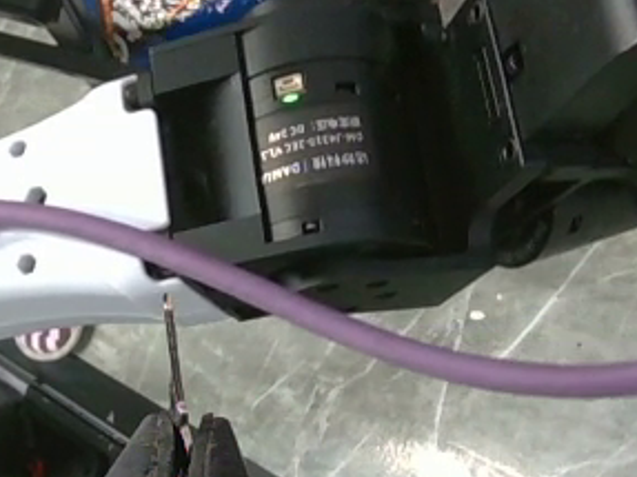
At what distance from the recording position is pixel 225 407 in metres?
0.560

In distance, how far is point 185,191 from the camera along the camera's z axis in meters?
0.230

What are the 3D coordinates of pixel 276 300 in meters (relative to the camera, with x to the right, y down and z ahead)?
(-0.010, 0.015, 0.209)

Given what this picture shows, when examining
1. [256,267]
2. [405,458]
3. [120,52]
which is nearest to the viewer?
[256,267]

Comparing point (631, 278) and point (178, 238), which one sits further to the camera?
point (631, 278)

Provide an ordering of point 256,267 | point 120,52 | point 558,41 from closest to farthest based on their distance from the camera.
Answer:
point 558,41 → point 256,267 → point 120,52

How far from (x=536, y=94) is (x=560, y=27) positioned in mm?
16

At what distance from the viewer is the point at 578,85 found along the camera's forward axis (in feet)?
0.620

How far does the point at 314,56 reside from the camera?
22.8cm

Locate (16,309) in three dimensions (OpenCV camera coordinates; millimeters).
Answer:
(-86, 20, 241)

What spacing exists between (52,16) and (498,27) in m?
0.223

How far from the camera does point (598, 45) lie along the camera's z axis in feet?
0.598

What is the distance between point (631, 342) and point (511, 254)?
0.193 metres

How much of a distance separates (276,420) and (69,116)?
333 mm

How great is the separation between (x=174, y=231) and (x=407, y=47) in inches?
3.19

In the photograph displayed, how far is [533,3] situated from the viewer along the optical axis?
203 mm

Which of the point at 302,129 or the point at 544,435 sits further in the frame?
the point at 544,435

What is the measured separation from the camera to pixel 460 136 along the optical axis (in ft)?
0.775

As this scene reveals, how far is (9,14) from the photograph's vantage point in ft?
1.205

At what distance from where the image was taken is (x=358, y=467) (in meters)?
0.493

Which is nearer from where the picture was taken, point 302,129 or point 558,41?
point 558,41

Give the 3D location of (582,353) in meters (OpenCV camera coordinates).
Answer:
(0.126, 0.056, 0.433)

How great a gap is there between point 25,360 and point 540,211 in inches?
21.87
